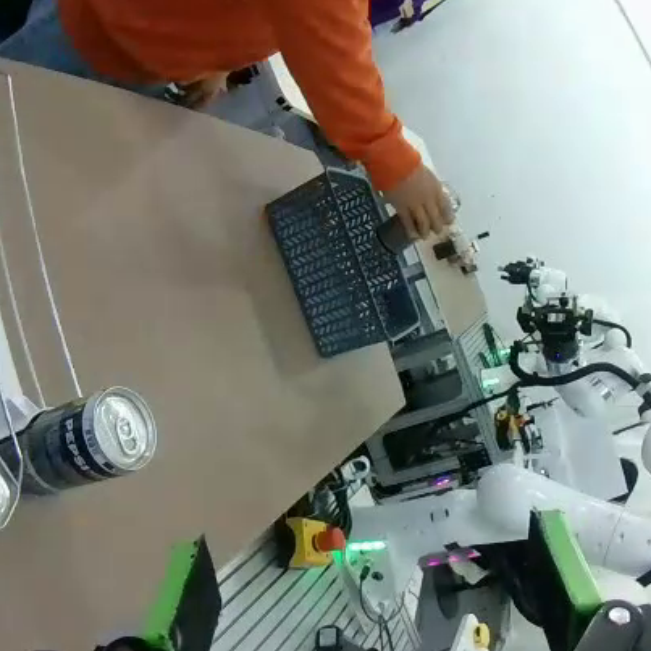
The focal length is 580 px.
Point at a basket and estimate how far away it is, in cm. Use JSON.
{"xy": [354, 296], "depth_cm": 92.2}
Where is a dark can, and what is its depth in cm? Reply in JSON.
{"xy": [96, 438], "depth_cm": 32.9}
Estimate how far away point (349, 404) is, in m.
1.020
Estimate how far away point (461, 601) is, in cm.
362.0
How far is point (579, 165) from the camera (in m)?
3.967
